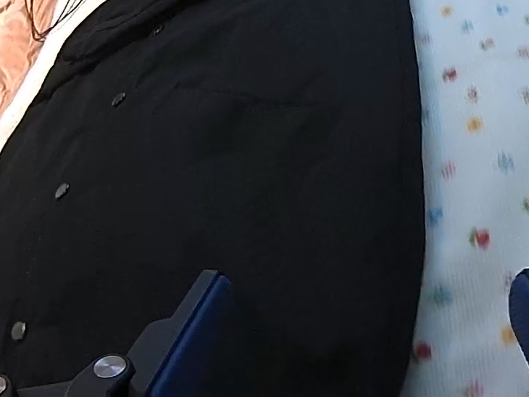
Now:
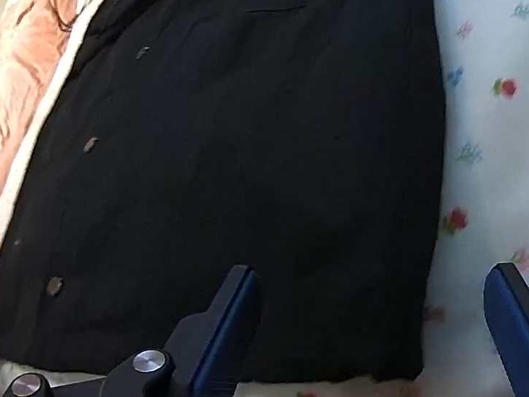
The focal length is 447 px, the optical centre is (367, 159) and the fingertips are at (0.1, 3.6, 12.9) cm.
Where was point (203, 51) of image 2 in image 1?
[187, 126]
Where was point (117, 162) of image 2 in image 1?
[89, 219]
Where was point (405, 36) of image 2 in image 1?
[393, 172]
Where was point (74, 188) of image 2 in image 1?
[41, 233]
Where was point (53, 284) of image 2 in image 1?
[17, 329]
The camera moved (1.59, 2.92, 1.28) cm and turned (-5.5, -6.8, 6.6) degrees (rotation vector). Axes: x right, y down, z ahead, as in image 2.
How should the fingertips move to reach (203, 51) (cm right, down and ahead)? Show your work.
In image 1: (187, 126)
Lens distortion: too large to triangulate
Depth ≈ 24.5 cm
Right of the camera ≈ -9.6 cm
Down from the camera ≈ -6.3 cm
From the fingertips = (right, down, depth) − fingertips = (-9.6, -6.3, 24.5) − (0.1, 3.6, 12.9) = (-9.7, -9.9, 11.6) cm
Between the fingers? no
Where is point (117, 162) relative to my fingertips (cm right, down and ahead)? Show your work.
In image 1: (89, 219)
Lens distortion: too large to triangulate
Depth ≈ 23.3 cm
Right of the camera ≈ -14.8 cm
Down from the camera ≈ 0.2 cm
From the fingertips = (right, down, depth) − fingertips = (-14.8, 0.2, 23.3) − (0.1, 3.6, 12.9) = (-14.9, -3.4, 10.4) cm
Between the fingers? no
